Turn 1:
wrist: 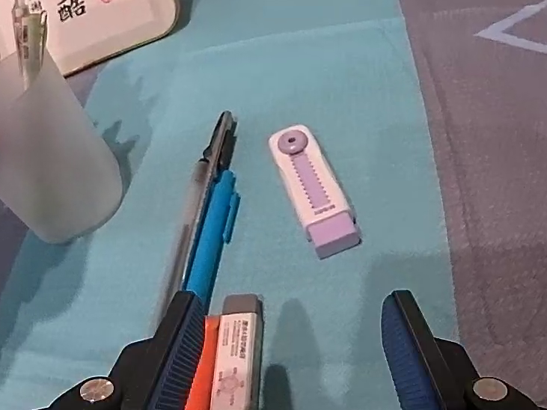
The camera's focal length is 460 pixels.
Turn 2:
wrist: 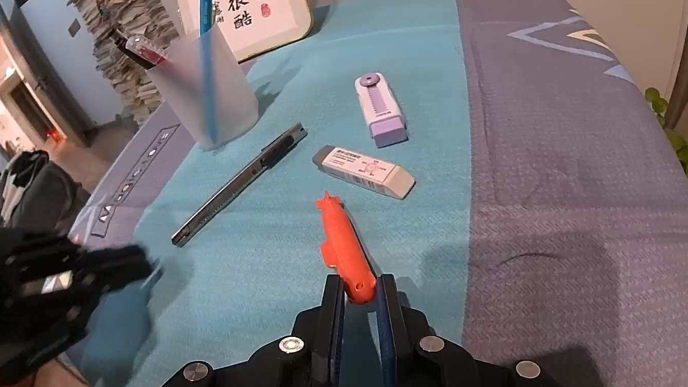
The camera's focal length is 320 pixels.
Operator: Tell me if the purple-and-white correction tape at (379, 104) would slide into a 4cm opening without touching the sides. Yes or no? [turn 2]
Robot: Yes
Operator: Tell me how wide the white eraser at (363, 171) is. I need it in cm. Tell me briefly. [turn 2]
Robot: The physical width of the white eraser at (363, 171) comes out to 1.9cm.
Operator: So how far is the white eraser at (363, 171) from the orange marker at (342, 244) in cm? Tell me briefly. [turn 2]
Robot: distance from the white eraser at (363, 171) to the orange marker at (342, 244) is roughly 5.0cm
